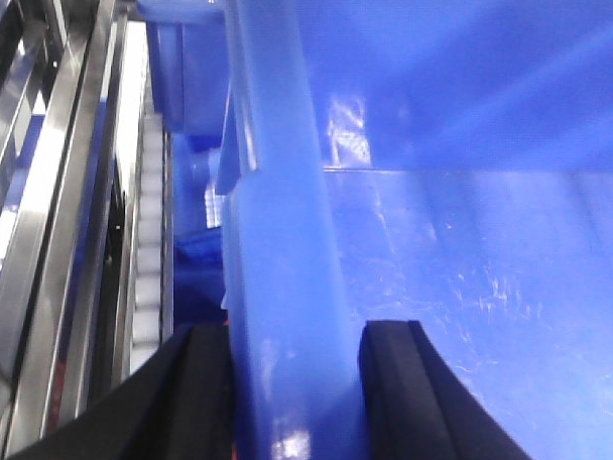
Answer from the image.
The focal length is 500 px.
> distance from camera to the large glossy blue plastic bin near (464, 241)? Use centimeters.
32.2
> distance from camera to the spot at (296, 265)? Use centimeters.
10.1
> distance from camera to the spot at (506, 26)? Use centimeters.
23.1
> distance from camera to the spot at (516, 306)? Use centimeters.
30.9
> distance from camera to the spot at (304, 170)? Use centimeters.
11.0
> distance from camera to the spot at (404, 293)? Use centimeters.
30.0
